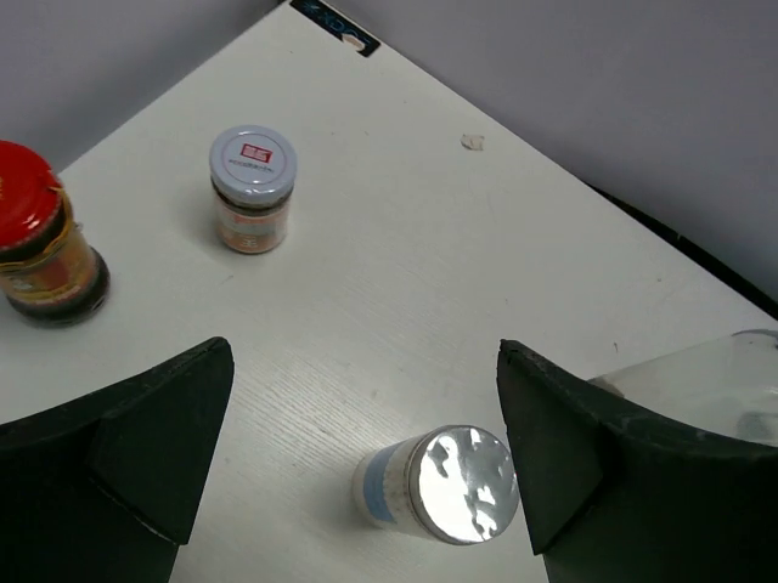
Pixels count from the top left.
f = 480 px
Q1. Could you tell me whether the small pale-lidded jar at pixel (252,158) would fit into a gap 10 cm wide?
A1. Yes

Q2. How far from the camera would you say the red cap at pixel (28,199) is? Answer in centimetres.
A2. 24.6

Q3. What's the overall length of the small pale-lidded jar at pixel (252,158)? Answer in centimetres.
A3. 10.4

